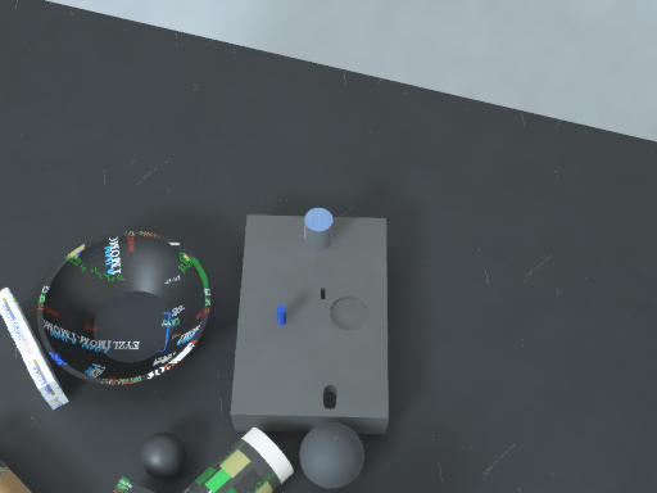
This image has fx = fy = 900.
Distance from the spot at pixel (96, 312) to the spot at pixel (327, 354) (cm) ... 23.9
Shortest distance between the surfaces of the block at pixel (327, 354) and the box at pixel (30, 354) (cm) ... 15.7
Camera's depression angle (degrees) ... 59
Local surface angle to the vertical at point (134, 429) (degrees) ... 90
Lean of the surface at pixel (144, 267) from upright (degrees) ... 41
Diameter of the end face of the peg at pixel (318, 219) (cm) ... 2.7
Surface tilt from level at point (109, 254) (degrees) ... 55
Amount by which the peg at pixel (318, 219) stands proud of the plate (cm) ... 3.8
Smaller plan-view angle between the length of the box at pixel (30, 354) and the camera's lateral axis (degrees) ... 58
